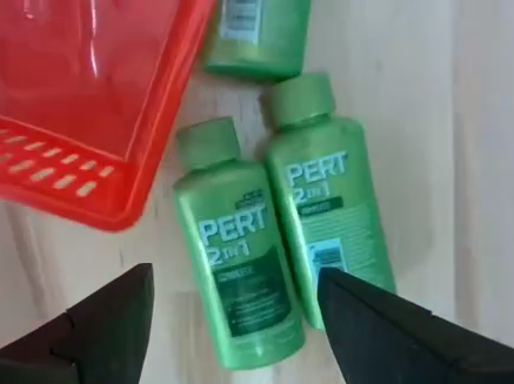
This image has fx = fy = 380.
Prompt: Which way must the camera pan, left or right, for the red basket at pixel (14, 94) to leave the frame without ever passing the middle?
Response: right

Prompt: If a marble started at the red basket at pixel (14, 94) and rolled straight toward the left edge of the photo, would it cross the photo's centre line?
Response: no

